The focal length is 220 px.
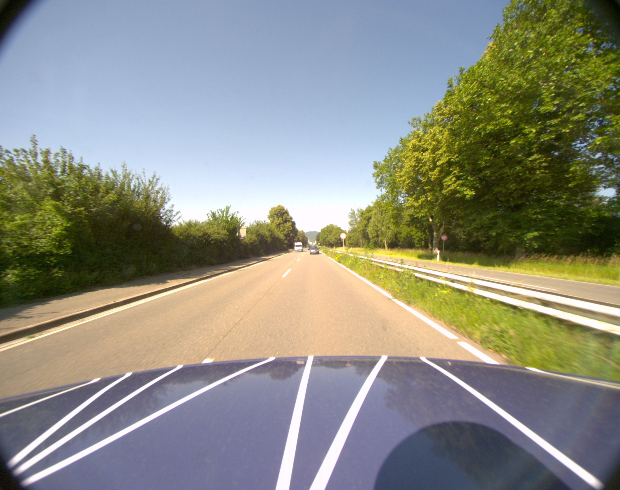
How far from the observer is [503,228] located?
52.0 feet

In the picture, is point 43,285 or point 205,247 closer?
point 43,285

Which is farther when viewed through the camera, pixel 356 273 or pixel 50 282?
pixel 356 273

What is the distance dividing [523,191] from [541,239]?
4.30m

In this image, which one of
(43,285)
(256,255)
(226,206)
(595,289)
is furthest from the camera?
(256,255)

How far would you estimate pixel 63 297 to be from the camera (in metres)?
6.93

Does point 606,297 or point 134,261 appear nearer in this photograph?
point 606,297

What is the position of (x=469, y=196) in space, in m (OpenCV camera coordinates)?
(11.93, -3.85, 16.45)

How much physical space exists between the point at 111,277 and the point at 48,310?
330 centimetres

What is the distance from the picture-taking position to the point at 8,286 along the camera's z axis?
562 cm

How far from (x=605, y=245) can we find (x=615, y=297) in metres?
21.5

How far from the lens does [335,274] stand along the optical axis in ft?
42.0

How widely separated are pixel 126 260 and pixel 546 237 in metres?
24.7

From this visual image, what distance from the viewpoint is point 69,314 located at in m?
5.49

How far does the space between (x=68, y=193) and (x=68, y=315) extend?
190 inches

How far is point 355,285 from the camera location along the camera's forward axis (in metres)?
9.18

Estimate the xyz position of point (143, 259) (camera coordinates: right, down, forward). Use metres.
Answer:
(-8.27, 0.60, 10.72)

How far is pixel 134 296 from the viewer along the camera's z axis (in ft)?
24.6

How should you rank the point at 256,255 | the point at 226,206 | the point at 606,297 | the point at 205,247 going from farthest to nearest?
the point at 256,255 > the point at 226,206 > the point at 205,247 > the point at 606,297

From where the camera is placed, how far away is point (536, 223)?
15.3 metres

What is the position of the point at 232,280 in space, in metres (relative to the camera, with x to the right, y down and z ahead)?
(-4.06, 1.72, 11.27)

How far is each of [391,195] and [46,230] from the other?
115 ft

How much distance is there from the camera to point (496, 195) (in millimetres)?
14850
